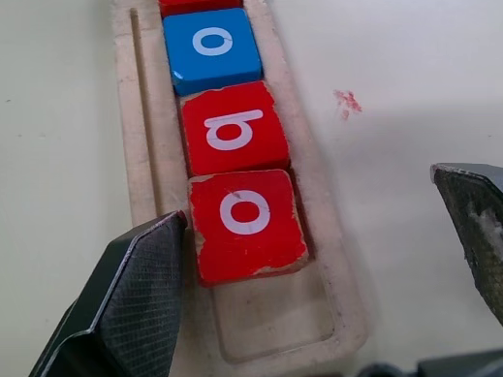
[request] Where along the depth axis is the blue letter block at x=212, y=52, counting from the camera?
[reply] Maybe 13.1 cm.
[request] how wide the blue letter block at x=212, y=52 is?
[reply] 3.0 cm or so.
